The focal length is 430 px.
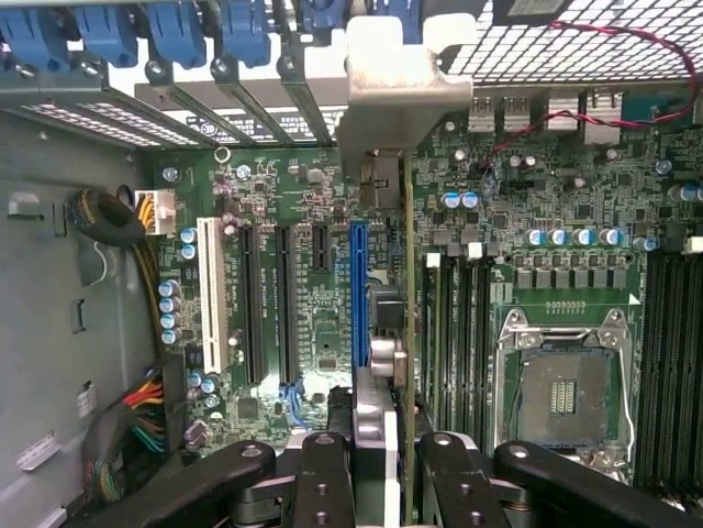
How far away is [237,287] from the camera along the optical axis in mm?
247

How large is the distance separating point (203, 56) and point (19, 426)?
0.148 metres

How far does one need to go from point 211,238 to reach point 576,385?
0.722 feet

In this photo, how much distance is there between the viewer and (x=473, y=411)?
0.248 metres

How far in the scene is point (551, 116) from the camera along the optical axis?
20.1cm

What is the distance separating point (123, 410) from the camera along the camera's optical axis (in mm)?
204

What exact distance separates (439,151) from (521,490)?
0.182 m

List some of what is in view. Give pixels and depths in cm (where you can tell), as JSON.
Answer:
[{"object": "gpu", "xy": [395, 331]}, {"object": "big green board", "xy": [320, 331], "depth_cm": 24.7}]

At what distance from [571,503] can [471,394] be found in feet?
0.546

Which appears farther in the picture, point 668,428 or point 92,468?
point 668,428

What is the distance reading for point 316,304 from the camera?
24.6cm

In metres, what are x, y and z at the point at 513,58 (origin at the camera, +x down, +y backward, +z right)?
(-0.082, -0.166, 0.063)

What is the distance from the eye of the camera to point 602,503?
8.0 centimetres

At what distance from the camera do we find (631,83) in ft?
0.633

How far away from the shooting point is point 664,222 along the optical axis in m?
0.235

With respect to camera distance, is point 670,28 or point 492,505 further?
point 670,28

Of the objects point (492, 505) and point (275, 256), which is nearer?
point (492, 505)

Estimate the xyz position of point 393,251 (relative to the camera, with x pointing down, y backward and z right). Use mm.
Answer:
(-10, -238, 24)
